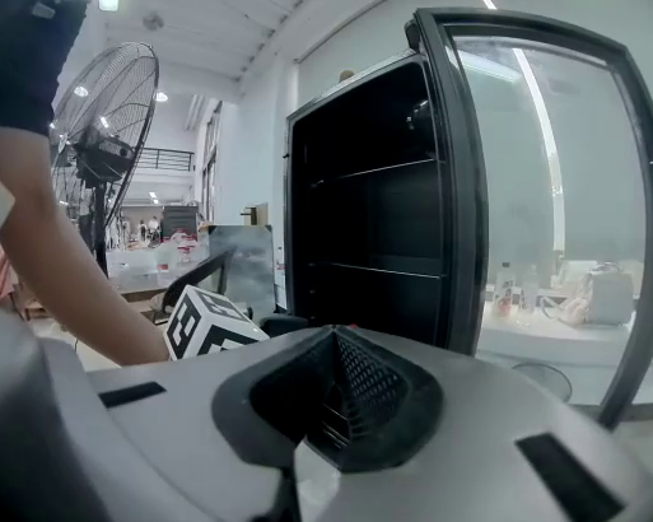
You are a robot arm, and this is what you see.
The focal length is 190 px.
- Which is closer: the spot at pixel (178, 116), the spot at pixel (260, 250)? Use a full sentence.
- Comparing the spot at pixel (178, 116) with the spot at pixel (260, 250), the nearer to the camera is the spot at pixel (260, 250).
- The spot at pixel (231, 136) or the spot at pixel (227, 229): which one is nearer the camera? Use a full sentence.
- Comparing the spot at pixel (231, 136) and the spot at pixel (227, 229), the smaller distance from the camera belongs to the spot at pixel (227, 229).
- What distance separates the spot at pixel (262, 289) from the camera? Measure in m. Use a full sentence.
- The picture puts the spot at pixel (262, 289) at a depth of 1.62 m.
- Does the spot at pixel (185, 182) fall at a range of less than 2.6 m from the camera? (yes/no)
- no
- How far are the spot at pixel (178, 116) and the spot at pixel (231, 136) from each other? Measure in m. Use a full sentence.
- The spot at pixel (178, 116) and the spot at pixel (231, 136) are 5.71 m apart.
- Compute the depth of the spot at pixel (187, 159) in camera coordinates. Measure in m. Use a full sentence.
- The spot at pixel (187, 159) is at a depth of 5.83 m.
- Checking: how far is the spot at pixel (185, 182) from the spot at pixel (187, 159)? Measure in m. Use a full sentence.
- The spot at pixel (187, 159) lies at a distance from the spot at pixel (185, 182) of about 0.90 m.
